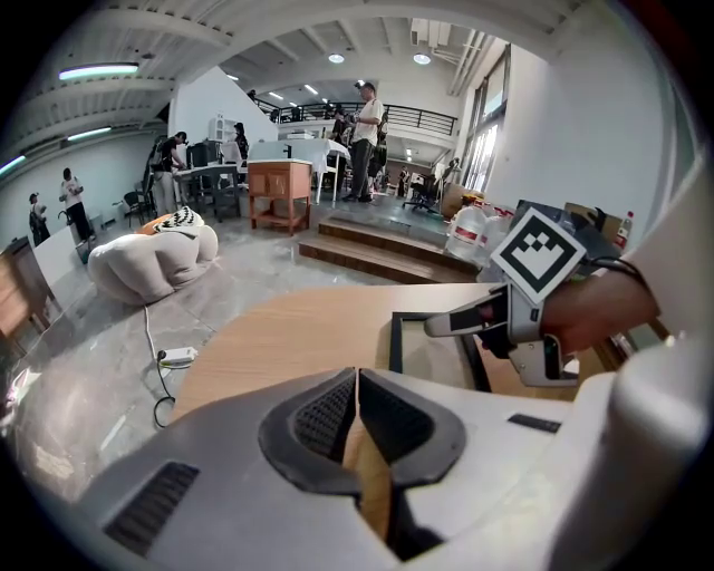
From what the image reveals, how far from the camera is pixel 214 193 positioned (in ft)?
6.003

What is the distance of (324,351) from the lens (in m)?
0.202

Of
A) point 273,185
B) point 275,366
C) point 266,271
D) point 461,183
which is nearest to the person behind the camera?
point 275,366

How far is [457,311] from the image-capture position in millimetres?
184

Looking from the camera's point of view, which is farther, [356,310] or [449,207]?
[449,207]

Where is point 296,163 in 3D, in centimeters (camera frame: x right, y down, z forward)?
(-57.5, -118.4, 137.7)

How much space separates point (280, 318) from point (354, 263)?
112.1 centimetres

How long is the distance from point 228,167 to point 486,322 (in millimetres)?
2955

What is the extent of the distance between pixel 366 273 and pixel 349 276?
0.147 meters

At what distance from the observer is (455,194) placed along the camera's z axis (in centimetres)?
266.6

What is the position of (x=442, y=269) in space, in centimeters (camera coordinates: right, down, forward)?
(77.1, -14.1, 139.8)

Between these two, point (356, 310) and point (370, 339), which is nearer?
point (370, 339)

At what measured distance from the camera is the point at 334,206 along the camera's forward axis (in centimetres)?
197.9

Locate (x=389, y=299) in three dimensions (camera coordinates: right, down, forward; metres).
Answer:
(0.063, 0.026, 0.305)

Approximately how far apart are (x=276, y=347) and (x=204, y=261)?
1285 mm

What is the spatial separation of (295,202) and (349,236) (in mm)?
948

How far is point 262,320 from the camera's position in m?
0.223

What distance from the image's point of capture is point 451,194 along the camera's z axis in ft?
8.830

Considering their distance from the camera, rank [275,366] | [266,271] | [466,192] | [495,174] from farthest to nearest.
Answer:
[466,192] → [495,174] → [266,271] → [275,366]

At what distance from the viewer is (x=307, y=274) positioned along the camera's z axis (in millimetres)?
1194

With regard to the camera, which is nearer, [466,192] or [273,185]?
[273,185]

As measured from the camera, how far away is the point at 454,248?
1.443 meters

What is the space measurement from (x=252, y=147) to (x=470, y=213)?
9.051ft
